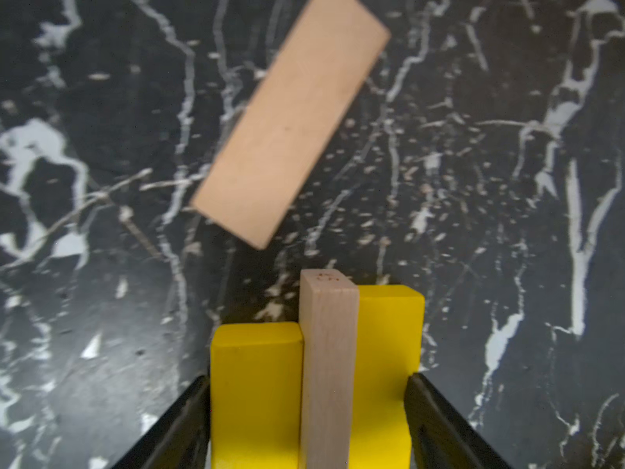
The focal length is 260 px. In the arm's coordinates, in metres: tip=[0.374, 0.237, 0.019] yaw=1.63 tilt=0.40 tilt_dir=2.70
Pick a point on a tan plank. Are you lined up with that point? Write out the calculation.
Tan plank: at (336, 40)
Spot straight below the gripper: (313, 387)
Error right in the picture: about 0.008 m
Error up in the picture: about 0.112 m
Picture right, in the arm's axes = (cos(yaw), sin(yaw)) = (cos(1.63), sin(1.63)) = (-0.059, 0.998)
Picture up, in the arm's axes = (-sin(yaw), cos(yaw)) = (-0.998, -0.059)
Move = error right * picture right + error up * picture up = 0.008 * (-0.059, 0.998) + 0.112 * (-0.998, -0.059) = (-0.112, 0.001) m
New position = tip + move = (0.374, 0.237) + (-0.112, 0.001) = (0.262, 0.238) m
Distance to move = sqrt((-0.112)^2 + 0.001^2) = 0.112 m
Lined up (within 0.02 m)? 0.112 >= 0.02, so no
